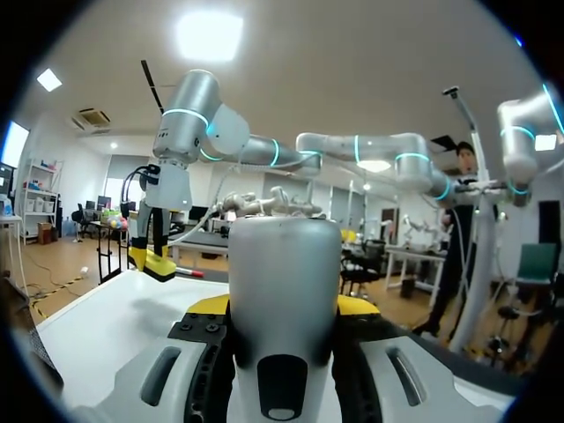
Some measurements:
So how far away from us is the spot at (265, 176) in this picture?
4.78 meters
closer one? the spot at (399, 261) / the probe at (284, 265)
the probe at (284, 265)
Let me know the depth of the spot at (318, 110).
2.39 meters
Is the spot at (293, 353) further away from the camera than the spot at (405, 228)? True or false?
false
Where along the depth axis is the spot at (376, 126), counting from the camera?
2.47 meters
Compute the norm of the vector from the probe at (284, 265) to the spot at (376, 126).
3.17 meters
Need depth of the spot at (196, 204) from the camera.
4.29 meters
